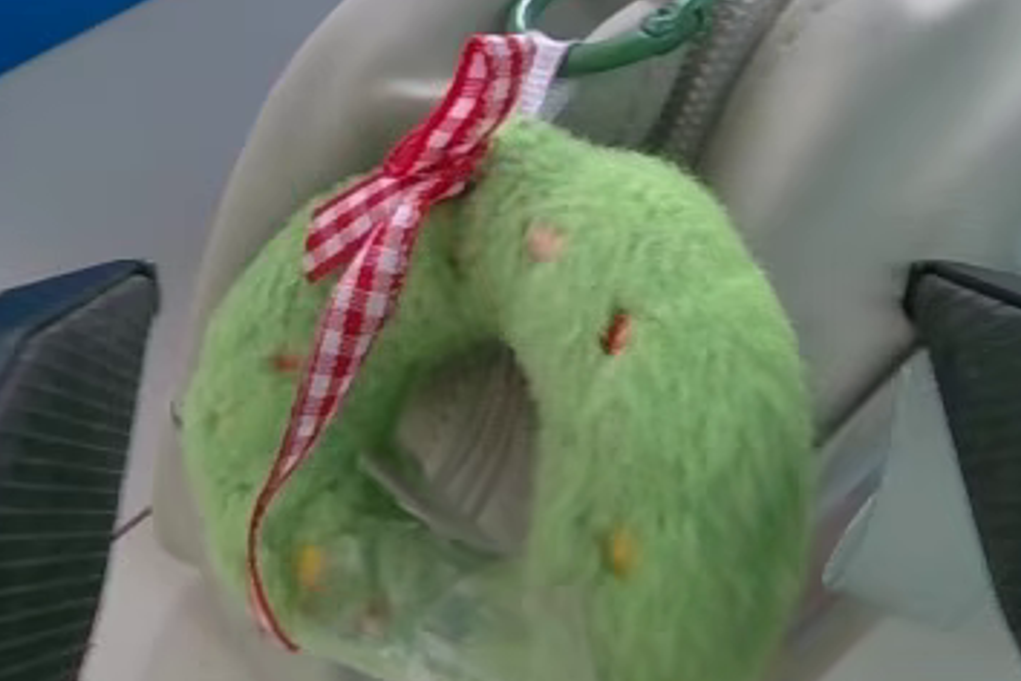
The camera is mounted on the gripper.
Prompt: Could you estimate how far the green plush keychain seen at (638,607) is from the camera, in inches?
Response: Approximately 3.5 in.

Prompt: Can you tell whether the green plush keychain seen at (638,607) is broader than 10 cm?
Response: No.

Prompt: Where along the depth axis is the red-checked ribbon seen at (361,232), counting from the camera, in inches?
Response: Approximately 4.2 in.

